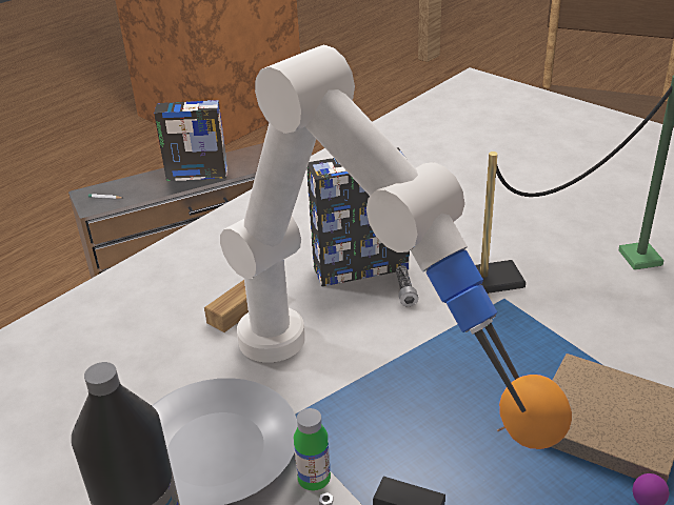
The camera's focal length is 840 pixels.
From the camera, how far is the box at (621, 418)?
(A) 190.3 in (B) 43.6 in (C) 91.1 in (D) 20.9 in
B
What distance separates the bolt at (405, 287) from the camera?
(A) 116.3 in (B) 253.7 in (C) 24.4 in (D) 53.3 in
D
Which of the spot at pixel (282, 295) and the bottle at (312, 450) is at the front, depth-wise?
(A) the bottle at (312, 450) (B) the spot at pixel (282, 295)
A
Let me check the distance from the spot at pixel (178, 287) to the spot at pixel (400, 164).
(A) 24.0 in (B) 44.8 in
A
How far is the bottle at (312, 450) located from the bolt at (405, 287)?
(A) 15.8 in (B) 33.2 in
A
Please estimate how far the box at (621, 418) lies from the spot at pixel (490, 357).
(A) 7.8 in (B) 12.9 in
B
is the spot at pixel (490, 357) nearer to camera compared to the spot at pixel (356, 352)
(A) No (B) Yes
B
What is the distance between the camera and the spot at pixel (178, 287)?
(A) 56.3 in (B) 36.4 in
A
